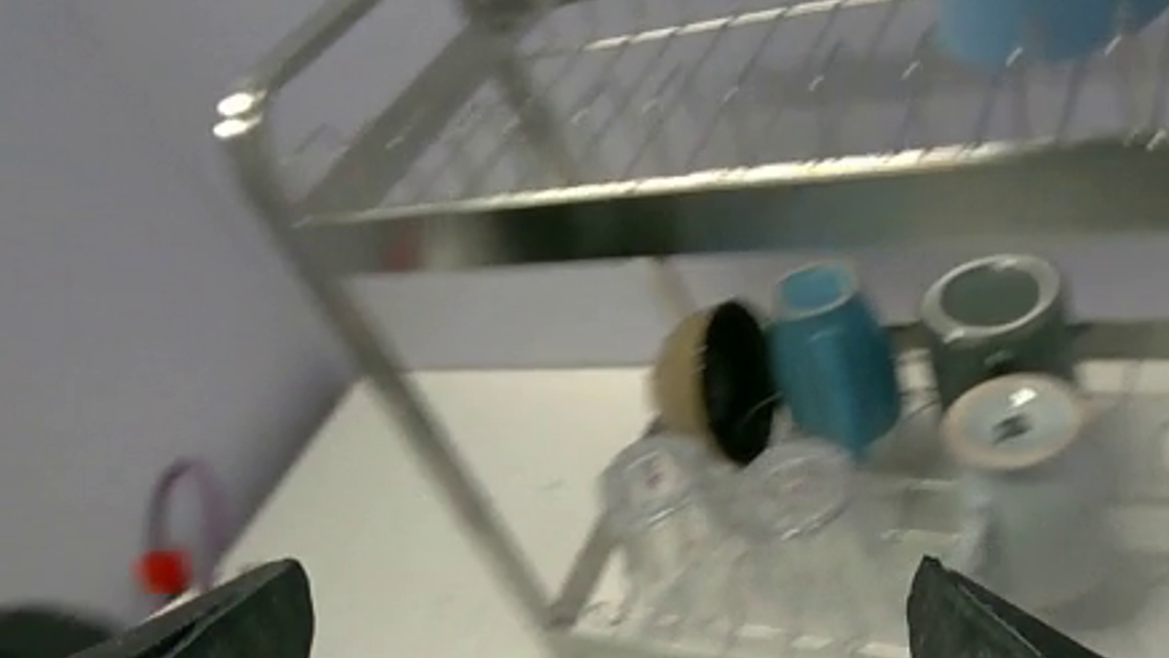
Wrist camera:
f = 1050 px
Tip to tip, the pale mug at [1023, 450] measures about 0.12 metres.
In reality, the pale mug at [1023, 450] is 0.07 metres wide.
Looking at the teal-blue mug at [833, 357] and the pale mug at [1023, 450], the camera sits closer to the pale mug.
The dark grey mug at [996, 314] appears at a camera distance of 0.61 metres.
